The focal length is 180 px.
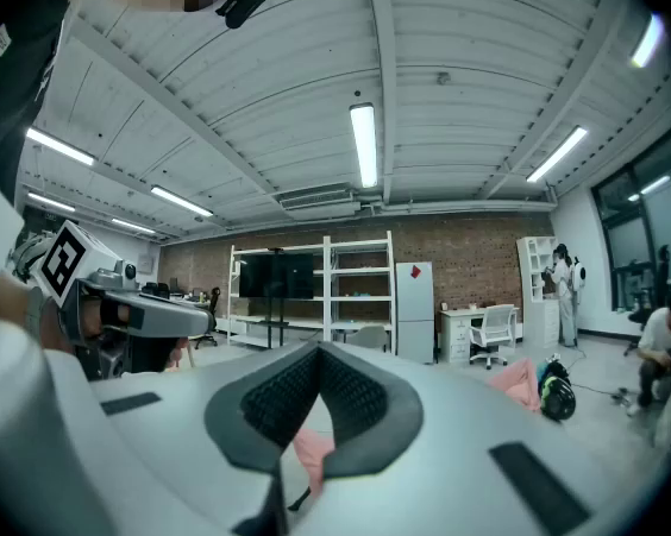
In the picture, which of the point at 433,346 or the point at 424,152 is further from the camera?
the point at 433,346

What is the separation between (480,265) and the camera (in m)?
2.839

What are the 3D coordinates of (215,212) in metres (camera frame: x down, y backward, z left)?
(-1.223, -3.370, 2.631)

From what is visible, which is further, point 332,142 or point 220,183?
point 220,183

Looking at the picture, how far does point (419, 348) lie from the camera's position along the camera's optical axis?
2.374m

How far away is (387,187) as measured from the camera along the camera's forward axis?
261.8 centimetres

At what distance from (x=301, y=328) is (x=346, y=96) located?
361.8cm

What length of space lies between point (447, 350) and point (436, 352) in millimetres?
189

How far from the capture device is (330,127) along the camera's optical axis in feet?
5.479

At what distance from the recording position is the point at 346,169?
241.7 centimetres

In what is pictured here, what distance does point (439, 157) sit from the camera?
211.1 centimetres

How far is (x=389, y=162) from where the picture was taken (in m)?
2.014

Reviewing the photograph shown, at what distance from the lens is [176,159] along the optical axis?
170.4cm

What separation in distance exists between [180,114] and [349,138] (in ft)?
6.093

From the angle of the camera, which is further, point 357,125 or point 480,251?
point 480,251

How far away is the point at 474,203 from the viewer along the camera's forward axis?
2600mm

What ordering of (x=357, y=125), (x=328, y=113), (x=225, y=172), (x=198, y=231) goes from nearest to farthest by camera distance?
(x=357, y=125)
(x=328, y=113)
(x=225, y=172)
(x=198, y=231)

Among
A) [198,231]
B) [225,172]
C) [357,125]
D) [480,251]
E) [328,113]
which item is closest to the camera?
[357,125]

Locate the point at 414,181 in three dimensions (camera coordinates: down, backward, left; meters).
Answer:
(-1.444, -2.723, -1.352)

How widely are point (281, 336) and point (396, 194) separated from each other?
324.0 centimetres

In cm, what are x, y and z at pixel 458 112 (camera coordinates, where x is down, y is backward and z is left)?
(-164.2, -134.8, -136.6)

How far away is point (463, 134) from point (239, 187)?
11.139 ft

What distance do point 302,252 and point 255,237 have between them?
1669 millimetres
